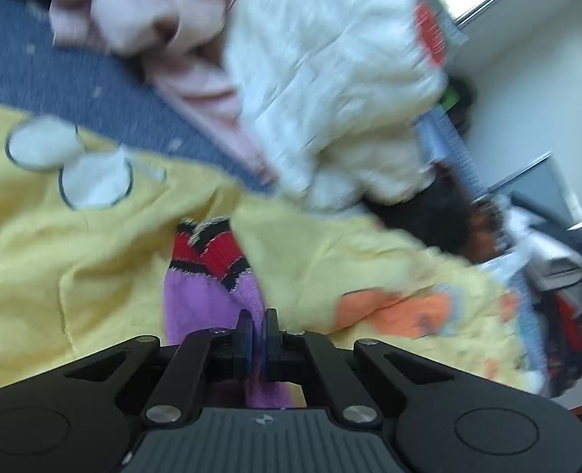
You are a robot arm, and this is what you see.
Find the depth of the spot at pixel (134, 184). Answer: 17 cm
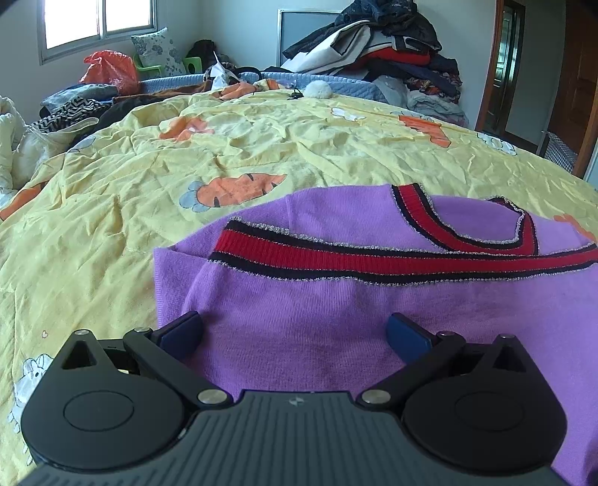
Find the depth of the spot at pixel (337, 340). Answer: 13 cm
